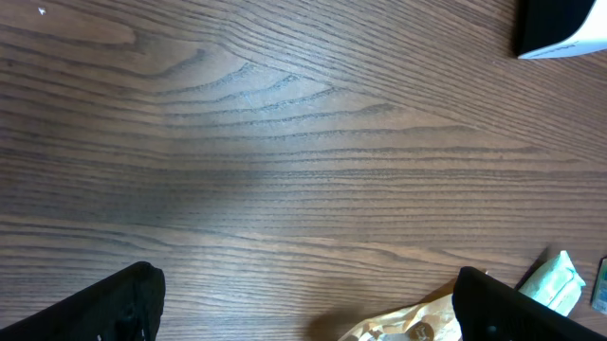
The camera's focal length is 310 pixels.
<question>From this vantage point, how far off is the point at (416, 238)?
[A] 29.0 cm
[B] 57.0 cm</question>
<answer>[A]</answer>
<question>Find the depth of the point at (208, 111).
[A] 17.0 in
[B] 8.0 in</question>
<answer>[B]</answer>
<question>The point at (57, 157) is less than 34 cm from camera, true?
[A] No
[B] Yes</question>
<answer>[B]</answer>
